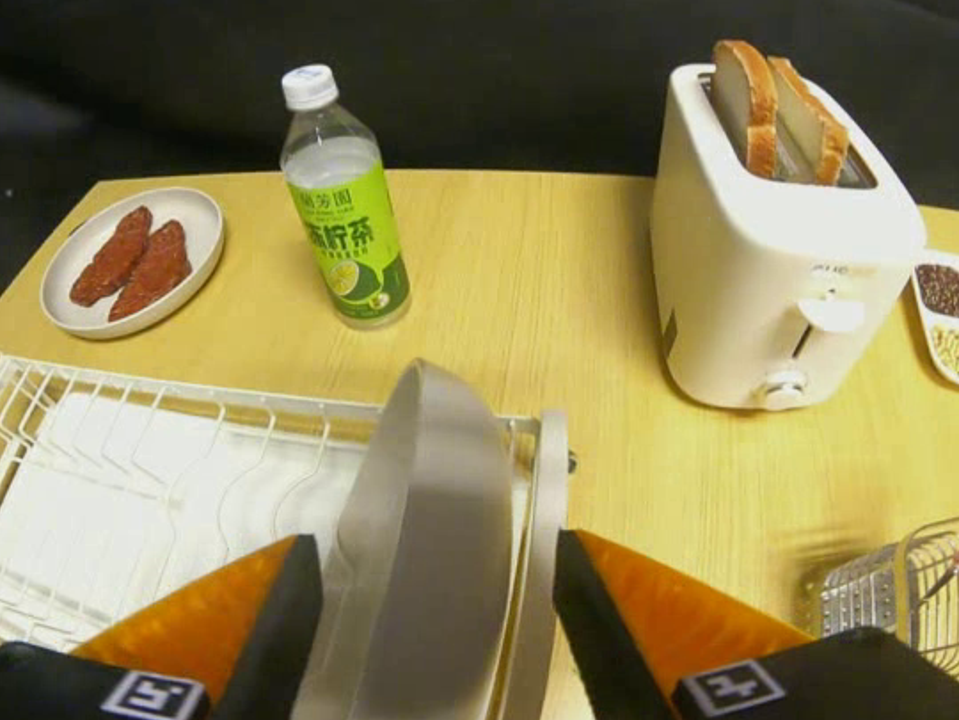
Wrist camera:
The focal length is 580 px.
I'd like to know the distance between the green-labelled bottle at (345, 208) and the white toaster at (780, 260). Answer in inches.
9.5 inches.
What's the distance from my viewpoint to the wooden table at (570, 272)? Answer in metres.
0.447 metres.
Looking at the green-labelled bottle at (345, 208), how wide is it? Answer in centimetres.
5.7 centimetres.
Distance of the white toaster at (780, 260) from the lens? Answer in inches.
9.3 inches.
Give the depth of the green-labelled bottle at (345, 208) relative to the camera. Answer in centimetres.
33.8 centimetres.
